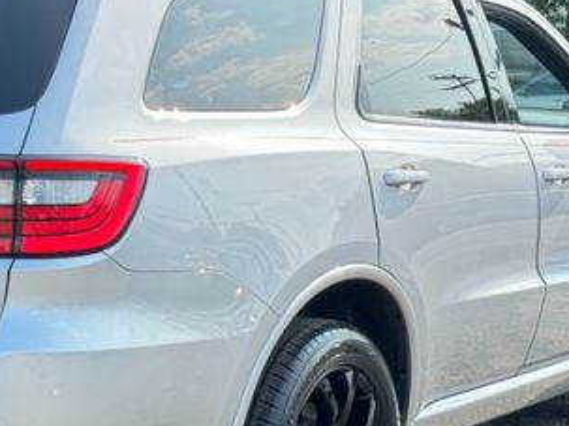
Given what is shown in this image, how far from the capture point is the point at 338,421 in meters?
3.80

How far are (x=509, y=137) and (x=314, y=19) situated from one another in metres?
1.01

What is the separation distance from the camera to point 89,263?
3.01 m

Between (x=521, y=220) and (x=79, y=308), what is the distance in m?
2.02

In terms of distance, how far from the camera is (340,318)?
3997 millimetres

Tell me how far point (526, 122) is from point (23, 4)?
2.20 m

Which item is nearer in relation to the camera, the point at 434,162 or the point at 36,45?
the point at 36,45

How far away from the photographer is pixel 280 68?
12.4ft

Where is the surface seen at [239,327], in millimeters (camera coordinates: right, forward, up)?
(-109, 3314, -276)

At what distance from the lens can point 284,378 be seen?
3.49 m

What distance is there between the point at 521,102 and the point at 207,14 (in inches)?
66.5

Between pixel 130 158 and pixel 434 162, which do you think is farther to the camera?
pixel 434 162

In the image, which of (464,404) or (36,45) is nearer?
(36,45)

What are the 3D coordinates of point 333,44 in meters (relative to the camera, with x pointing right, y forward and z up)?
(0.14, 3.97, 0.48)

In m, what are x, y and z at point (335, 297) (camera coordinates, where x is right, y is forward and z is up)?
(0.14, 3.89, -0.24)

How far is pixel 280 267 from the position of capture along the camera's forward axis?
3459mm

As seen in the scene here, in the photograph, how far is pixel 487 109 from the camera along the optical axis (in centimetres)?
467

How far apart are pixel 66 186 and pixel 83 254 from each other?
0.15 metres

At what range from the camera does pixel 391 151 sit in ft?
13.1

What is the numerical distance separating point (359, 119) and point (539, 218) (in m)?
1.05

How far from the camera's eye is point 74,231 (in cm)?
301
